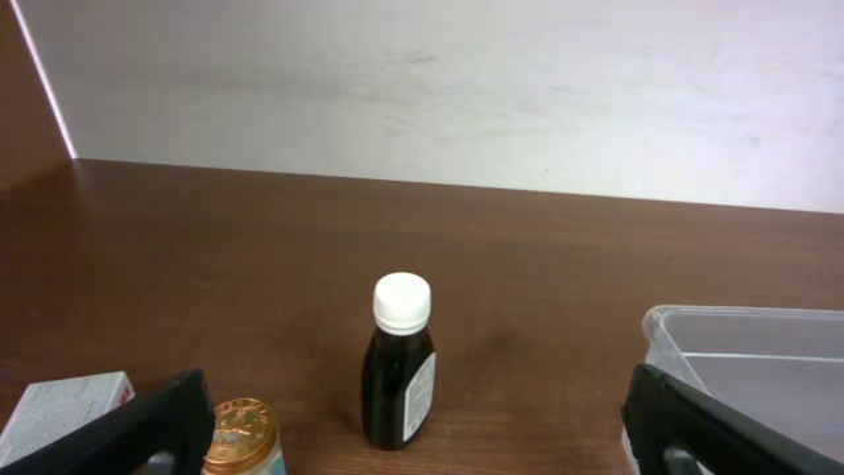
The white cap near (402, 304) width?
Approximately 1.1 inches.

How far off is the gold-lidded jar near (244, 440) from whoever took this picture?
Looks like 8.2 inches.

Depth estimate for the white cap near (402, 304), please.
Around 8.5 inches.

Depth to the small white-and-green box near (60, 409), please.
I'd estimate 9.5 inches.

